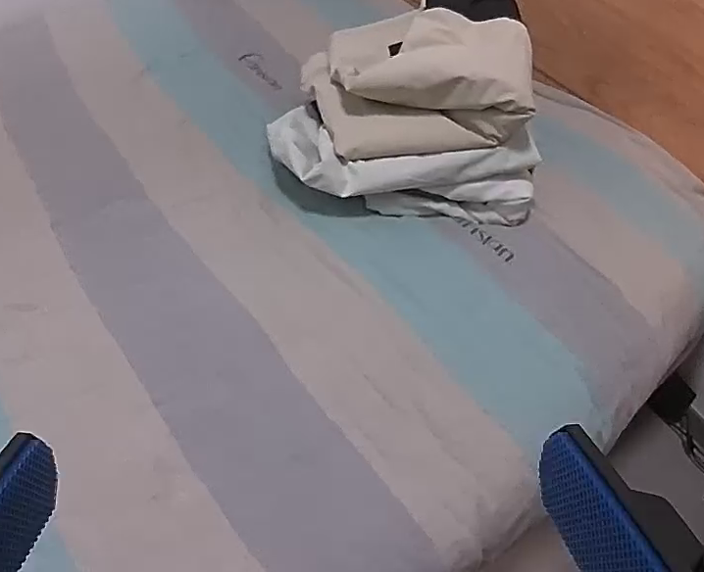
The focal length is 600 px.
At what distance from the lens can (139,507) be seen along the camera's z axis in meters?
0.494

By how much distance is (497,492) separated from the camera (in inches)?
22.46

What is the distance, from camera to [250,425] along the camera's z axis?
1.880 ft

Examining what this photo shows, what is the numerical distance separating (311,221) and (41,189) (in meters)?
0.403

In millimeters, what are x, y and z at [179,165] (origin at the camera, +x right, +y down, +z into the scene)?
(-257, -183, 869)

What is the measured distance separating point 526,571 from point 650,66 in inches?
37.43

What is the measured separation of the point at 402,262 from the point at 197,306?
25.7 centimetres

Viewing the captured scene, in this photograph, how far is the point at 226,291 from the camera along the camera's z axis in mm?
693

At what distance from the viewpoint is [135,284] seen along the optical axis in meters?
0.685

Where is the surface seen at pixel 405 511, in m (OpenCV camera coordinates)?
(0.053, 0.211, 0.538)

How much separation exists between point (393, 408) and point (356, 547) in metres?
0.153

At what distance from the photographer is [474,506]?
557mm

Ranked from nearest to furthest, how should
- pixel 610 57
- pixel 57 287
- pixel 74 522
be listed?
1. pixel 74 522
2. pixel 57 287
3. pixel 610 57

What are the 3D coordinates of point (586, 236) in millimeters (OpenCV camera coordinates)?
(341, -71, 827)

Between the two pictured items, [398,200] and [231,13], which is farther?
[231,13]

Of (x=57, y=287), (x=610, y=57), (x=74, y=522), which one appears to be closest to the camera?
(x=74, y=522)

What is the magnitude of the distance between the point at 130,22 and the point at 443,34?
0.750 meters

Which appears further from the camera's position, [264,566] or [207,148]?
[207,148]

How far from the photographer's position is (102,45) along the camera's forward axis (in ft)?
3.586

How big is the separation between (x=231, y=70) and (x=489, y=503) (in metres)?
0.898

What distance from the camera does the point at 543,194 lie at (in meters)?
0.882

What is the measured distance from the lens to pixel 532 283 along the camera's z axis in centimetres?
75.2

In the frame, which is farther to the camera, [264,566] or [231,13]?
[231,13]
